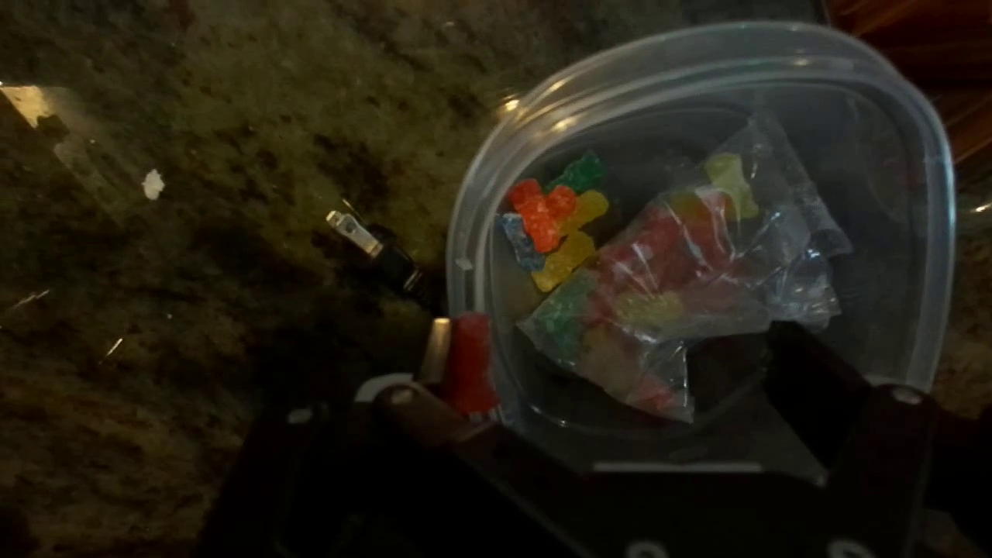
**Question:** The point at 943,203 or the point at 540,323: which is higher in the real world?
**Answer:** the point at 943,203

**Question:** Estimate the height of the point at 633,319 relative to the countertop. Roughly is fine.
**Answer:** 41 millimetres

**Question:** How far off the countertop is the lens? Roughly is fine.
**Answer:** 235 millimetres

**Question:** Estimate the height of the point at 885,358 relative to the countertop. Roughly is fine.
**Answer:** 72 millimetres

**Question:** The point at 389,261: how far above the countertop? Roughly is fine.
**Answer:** 20 millimetres

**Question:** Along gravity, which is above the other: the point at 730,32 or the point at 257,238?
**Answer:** the point at 730,32

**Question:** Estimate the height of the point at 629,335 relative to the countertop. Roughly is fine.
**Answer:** 42 millimetres

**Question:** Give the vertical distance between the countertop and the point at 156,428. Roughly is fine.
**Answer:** 0 millimetres

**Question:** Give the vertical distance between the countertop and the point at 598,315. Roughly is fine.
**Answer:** 32 millimetres

